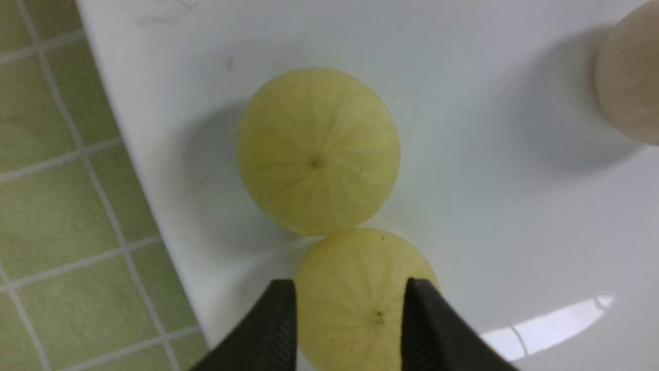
Query: checking depth order, point (369, 267) or point (173, 262) nearer the camera?
(A) point (369, 267)
(B) point (173, 262)
Result: A
Query: dist point (173, 262) to point (220, 157)?
(A) 4.6 centimetres
(B) 1.7 centimetres
(C) 2.8 centimetres
Result: A
Query: Camera distance of point (542, 206)?
(A) 19.6 centimetres
(B) 38.9 centimetres
(C) 77.1 centimetres
Result: A
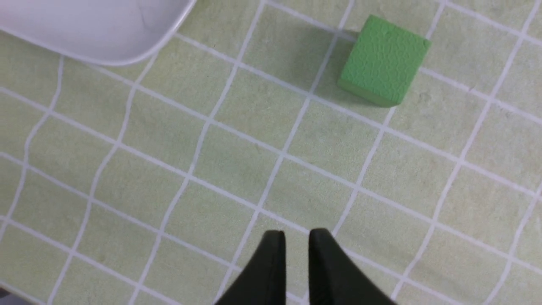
Query: checking depth order, point (323, 234) or point (511, 244) nearer the camera?
(A) point (511, 244)
(B) point (323, 234)
Result: B
Query: dist point (511, 244) to point (268, 98)?
(A) 28.9 centimetres
(B) 17.2 centimetres
Result: B
Query: Camera distance of point (198, 249)?
(A) 24.8 centimetres
(B) 15.1 centimetres
(C) 9.2 centimetres
(D) 5.6 centimetres
Result: A
